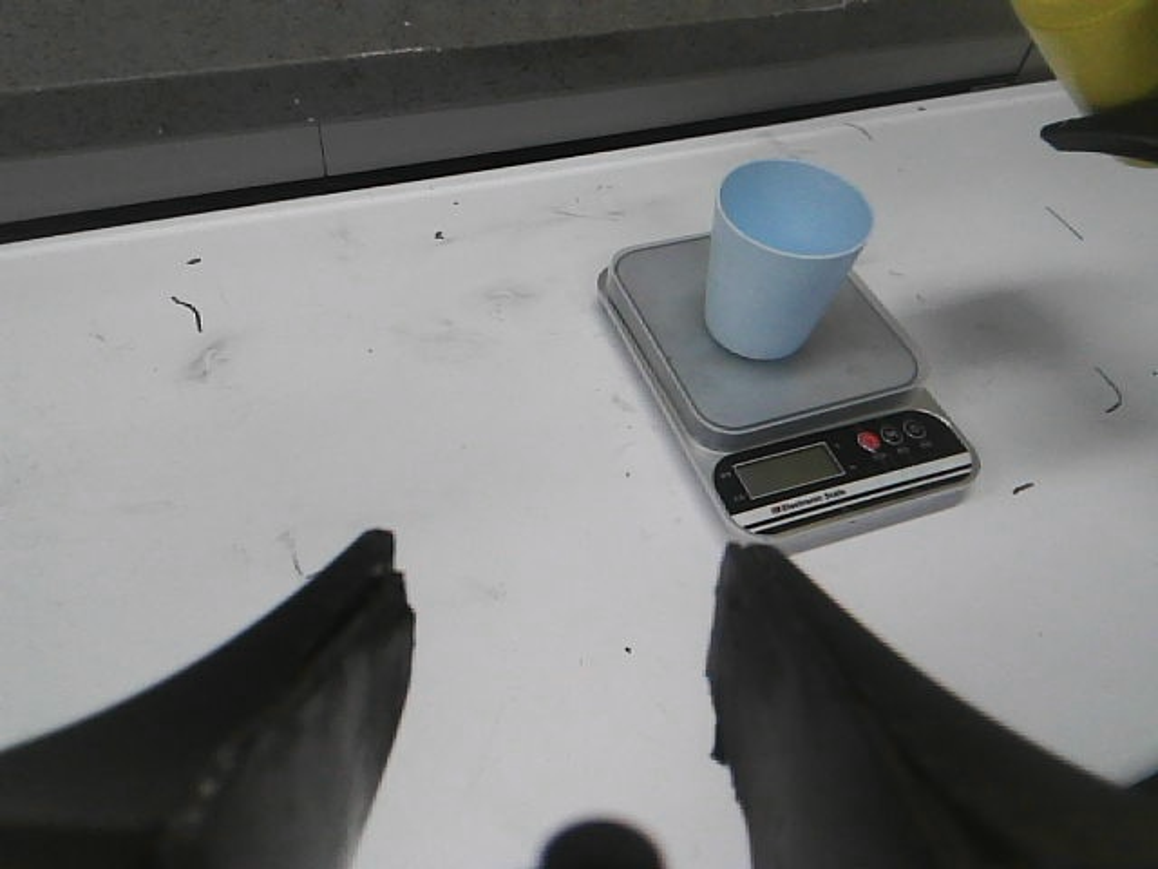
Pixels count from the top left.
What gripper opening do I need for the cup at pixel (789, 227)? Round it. ~7 cm
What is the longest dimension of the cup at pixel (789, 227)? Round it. ~10 cm
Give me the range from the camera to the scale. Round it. ~46 cm
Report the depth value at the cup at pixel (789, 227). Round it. ~46 cm
